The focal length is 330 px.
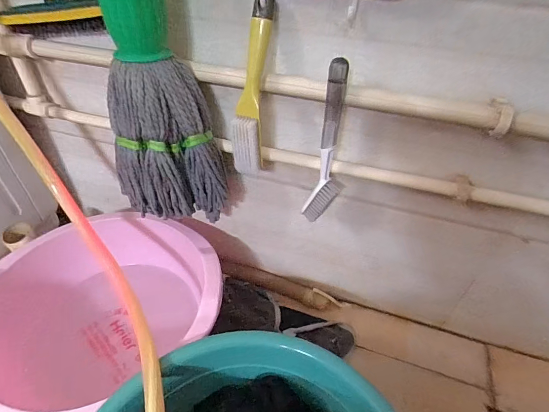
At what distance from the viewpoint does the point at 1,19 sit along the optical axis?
51.1 cm

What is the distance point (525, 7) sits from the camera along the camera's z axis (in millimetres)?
336

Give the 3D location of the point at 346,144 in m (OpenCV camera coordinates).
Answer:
(0.108, -0.092, 0.501)

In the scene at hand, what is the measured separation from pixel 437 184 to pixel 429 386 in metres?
0.423

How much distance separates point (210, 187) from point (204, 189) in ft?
0.036

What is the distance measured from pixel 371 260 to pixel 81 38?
643mm

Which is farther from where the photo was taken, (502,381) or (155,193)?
(502,381)

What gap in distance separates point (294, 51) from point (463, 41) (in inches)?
7.86

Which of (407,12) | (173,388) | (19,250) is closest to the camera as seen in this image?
(407,12)

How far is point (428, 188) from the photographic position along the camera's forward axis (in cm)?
50.1

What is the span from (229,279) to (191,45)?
1.569ft

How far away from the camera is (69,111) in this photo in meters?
0.629

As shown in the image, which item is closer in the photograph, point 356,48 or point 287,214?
point 356,48

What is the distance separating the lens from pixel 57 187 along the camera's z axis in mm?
545

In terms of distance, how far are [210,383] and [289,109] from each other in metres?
0.426

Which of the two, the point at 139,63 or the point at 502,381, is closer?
the point at 139,63

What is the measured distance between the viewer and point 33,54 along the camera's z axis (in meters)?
0.544

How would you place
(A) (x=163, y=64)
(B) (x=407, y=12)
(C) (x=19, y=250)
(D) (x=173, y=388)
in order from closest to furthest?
(B) (x=407, y=12) < (A) (x=163, y=64) < (D) (x=173, y=388) < (C) (x=19, y=250)

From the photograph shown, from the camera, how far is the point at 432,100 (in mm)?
422

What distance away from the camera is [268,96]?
1.640 ft

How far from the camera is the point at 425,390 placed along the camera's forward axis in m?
0.654

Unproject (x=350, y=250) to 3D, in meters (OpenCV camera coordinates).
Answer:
(0.151, 0.087, 0.656)

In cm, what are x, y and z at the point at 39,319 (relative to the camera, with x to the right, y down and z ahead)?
(-41.8, 20.2, 59.1)
